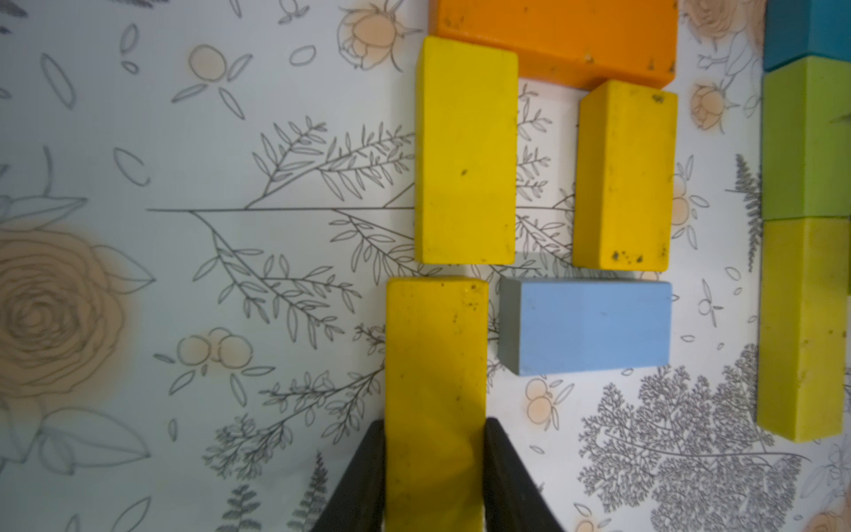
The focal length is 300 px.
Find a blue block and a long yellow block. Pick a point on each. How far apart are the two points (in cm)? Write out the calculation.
Blue block: pixel (571, 324), depth ≈ 9.8 cm
Long yellow block: pixel (435, 370), depth ≈ 8.5 cm
Difference across the image ≈ 4.6 cm
Depth difference = 9.8 - 8.5 = 1.3 cm
Straight-line distance = √(difference across the image² + depth difference²) = √(4.6² + 1.3²) = 4.8 cm
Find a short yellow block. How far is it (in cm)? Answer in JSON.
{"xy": [627, 115], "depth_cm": 10.0}
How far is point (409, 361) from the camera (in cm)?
8.4
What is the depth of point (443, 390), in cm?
8.5
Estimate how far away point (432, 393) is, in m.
0.09
